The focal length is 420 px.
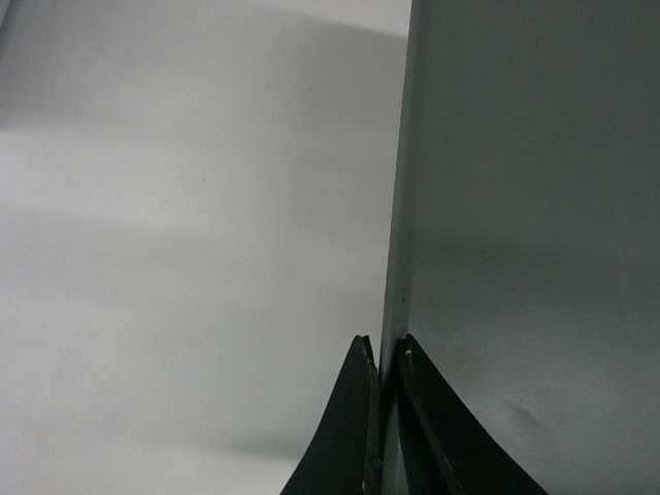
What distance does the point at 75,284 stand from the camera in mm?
210

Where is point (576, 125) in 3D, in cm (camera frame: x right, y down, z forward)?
(7.0, -3.8, 12.2)

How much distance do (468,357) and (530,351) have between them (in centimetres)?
1.7

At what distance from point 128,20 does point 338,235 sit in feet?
0.603

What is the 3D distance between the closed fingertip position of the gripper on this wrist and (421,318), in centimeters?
1.6

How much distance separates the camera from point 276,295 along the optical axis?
0.723 feet

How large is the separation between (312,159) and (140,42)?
126 millimetres

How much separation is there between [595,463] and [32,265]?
249 mm

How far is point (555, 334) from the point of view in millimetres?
109

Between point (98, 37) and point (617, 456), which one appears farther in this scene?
point (98, 37)

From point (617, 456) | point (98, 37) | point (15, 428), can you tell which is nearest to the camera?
point (617, 456)

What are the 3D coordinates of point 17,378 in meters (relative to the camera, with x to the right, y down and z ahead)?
(-0.154, 0.060, 0.197)

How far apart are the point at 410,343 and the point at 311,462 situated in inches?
1.43

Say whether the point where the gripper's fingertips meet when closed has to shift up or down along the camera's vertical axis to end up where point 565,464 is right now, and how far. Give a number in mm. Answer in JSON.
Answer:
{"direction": "down", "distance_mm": 30}

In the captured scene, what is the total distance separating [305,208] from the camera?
0.234 m

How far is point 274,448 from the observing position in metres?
0.201

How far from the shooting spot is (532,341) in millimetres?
107

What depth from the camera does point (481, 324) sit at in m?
0.106

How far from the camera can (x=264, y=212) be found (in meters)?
0.231

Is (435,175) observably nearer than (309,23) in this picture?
Yes

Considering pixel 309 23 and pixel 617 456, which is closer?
pixel 617 456

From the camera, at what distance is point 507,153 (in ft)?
0.385

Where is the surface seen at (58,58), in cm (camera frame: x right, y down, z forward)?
(-16.2, -11.3, 23.7)

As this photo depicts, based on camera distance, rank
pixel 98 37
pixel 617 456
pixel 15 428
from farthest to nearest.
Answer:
pixel 98 37, pixel 15 428, pixel 617 456

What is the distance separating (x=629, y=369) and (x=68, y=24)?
0.318 m

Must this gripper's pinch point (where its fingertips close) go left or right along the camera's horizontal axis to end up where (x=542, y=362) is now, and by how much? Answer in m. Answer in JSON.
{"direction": "right", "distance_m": 0.044}

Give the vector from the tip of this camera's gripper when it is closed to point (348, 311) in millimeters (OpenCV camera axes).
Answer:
(-4, 8, 120)
